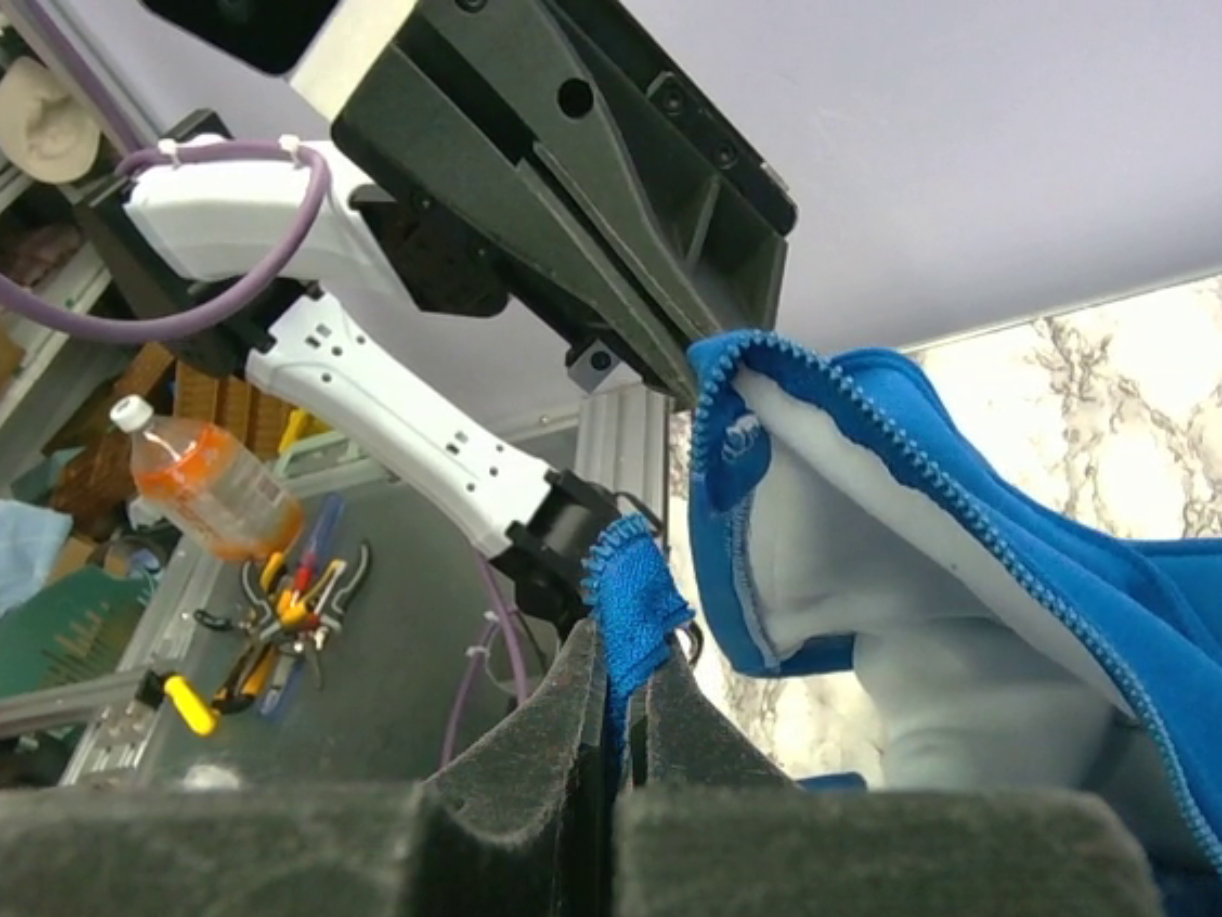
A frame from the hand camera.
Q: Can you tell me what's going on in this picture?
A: Dark gripper jaws in the foreground pinch a bit of blue fabric while another gripper, near a white robot arm, holds a blue zippered item with a pale lining, with tools and a bottle off to the left.
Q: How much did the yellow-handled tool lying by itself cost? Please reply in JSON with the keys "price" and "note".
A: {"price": null, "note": "The photo doesn't show what it cost, so I can't tell."}
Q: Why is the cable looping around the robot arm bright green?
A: It isn't green; it's purple.
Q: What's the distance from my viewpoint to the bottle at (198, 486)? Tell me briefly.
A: About 79.5 cm.
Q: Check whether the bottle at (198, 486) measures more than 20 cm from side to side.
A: No
